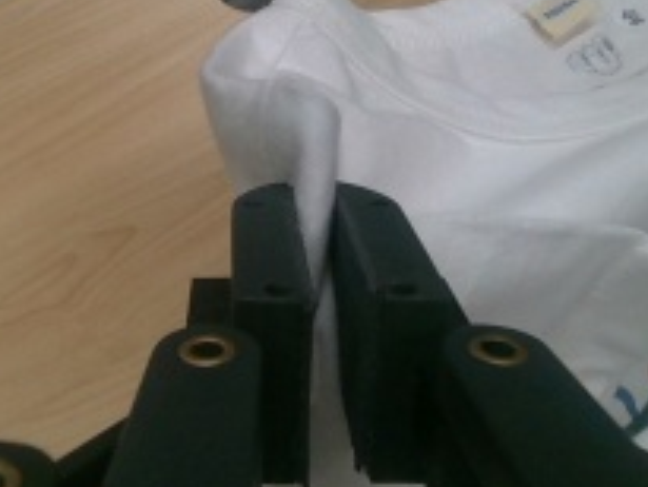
### In this picture, how far from the camera is pixel column 48, row 393 in cm?
23 cm

### Determine the distance from pixel column 52, row 166 to the collar label near column 561, row 14. I need it in cm.
21 cm

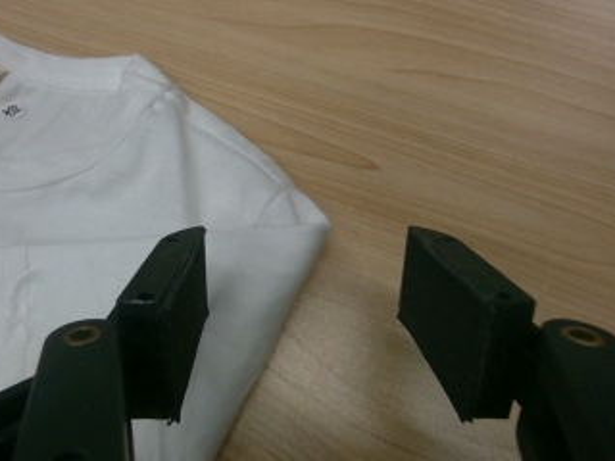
### In this picture, how far from the camera is the T-shirt near column 56, row 221 in cm?
13 cm

### Determine the distance from the T-shirt near column 56, row 221 to pixel column 218, row 133. I need it in cm.
6 cm

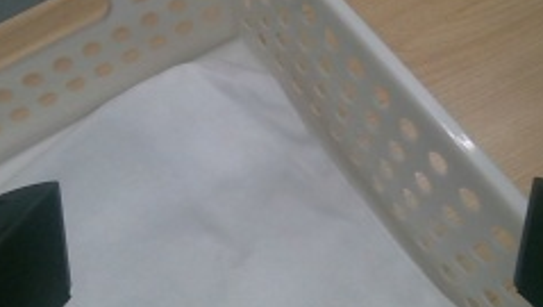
### In this picture, how far from the camera is the cloth near column 235, row 239 in cm?
20 cm

### Determine the distance from the cloth near column 235, row 239 to pixel column 291, row 169. I need it in cm.
4 cm

